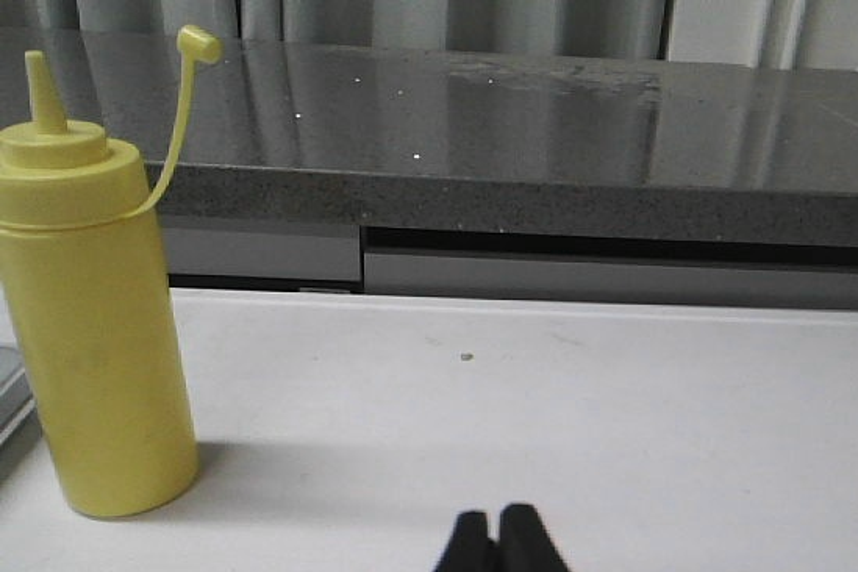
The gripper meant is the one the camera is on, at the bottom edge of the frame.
How far to go forward till I'm level with the bottle at (82,246)?
A. 29 cm B. 19 cm C. 45 cm
B
how far is the bottle at (82,246) off the gripper centerline, left or right?
A. 16 cm right B. 16 cm left
B
